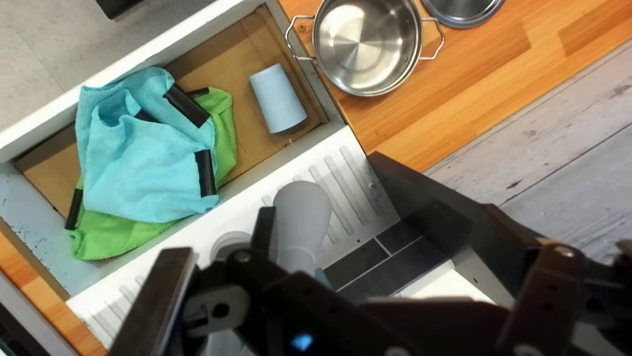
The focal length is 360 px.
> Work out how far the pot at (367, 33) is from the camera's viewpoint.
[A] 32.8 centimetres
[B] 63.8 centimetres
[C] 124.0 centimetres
A
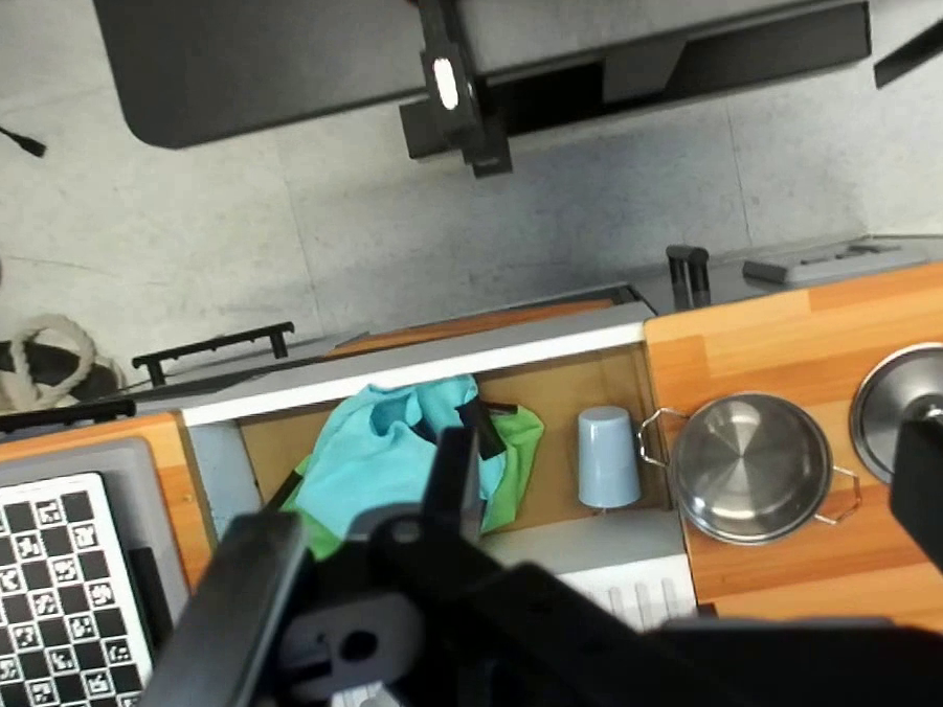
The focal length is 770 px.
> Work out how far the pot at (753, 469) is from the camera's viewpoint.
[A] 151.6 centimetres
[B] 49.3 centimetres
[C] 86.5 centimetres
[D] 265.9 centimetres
B
